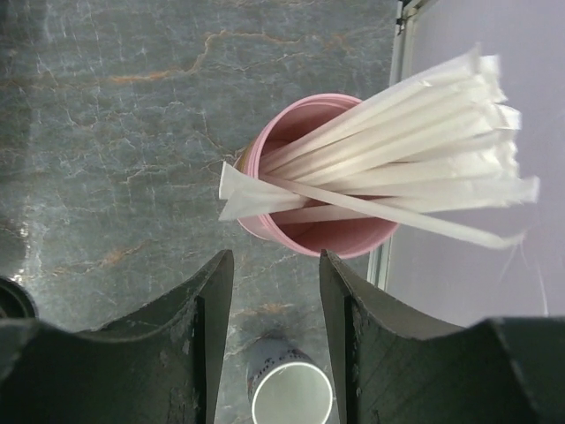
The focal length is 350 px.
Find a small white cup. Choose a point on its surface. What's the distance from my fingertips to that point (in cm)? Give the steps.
Where the fingertips would meet: at (276, 261), depth ≈ 14.9 cm
Small white cup: at (291, 399), depth ≈ 29.3 cm
Ahead = object depth − fingertip depth = 29.3 − 14.9 = 14.4 cm
Right of the fingertips ≈ 1.1 cm
Down from the fingertips ≈ 13.9 cm
Distance = √(ahead² + right² + down²) = √(14.4² + 1.1² + 13.9²) = 20.0 cm
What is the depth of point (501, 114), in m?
0.170
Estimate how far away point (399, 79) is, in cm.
41.8
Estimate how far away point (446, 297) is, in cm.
34.7
